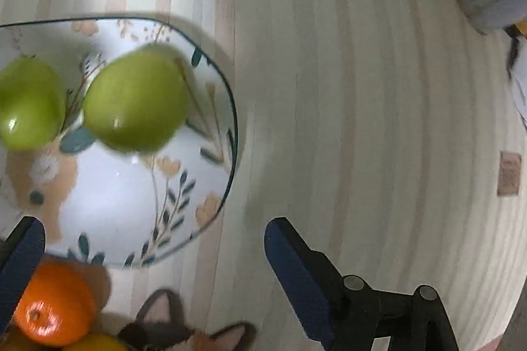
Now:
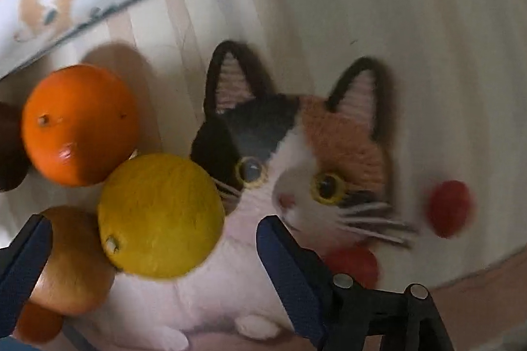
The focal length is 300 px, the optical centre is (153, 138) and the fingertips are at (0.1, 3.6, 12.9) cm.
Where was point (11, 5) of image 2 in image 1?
out of view
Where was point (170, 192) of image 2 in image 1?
out of view
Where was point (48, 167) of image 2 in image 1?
[29, 334]
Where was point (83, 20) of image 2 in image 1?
[73, 247]
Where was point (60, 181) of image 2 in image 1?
[35, 339]
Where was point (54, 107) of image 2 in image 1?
[44, 308]
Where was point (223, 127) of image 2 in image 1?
[143, 328]
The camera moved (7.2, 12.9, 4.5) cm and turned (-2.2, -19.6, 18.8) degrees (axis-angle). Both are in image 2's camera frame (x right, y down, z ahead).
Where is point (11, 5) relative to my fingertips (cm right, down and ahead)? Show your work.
Match in image 1: out of view, so can't triangulate
Estimated depth ~ 19.9 cm
Right of the camera ~ -11.1 cm
Down from the camera ~ -10.5 cm
Offset = (right, down, depth) - fingertips = (-11.1, -10.5, 19.9) - (0.1, 3.6, 12.9) = (-11.2, -14.1, 7.0) cm
Between the fingers? no
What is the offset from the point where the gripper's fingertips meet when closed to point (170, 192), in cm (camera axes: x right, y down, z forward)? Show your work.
Match in image 1: out of view, so can't triangulate
Estimated depth ~ 11.2 cm
Right of the camera = (x - centre x) * depth / focal length = (170 - 153) * 11.2 / 300 = 0.6 cm
Down from the camera = (y - centre y) * depth / focal length = (192 - 138) * 11.2 / 300 = 2.0 cm
Offset = (right, down, depth) - fingertips = (0.6, 2.0, 11.2) - (0.1, 3.6, 12.9) = (0.5, -1.6, -1.7) cm
Between the fingers? no
